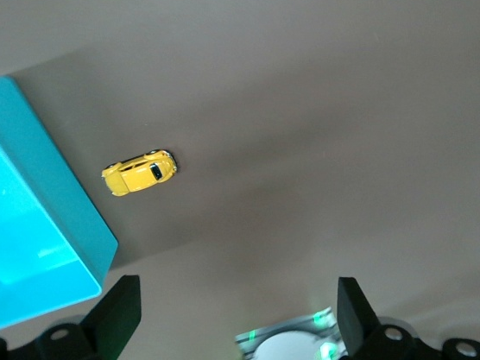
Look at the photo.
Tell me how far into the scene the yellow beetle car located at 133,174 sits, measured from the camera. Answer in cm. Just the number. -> 47.5
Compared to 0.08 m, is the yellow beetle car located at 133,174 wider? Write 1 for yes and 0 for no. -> 0
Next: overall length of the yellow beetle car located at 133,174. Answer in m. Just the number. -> 0.107
